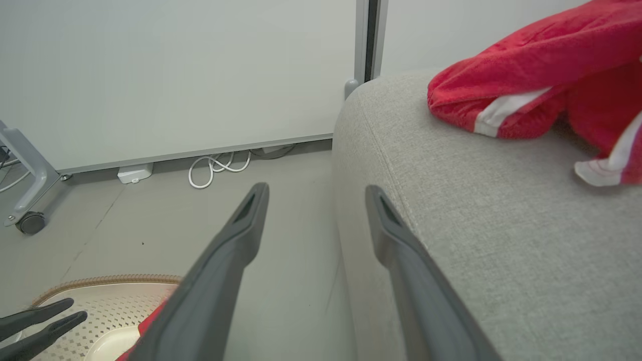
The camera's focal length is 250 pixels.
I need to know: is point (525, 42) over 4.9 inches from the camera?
yes
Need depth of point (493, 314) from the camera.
~0.135 metres
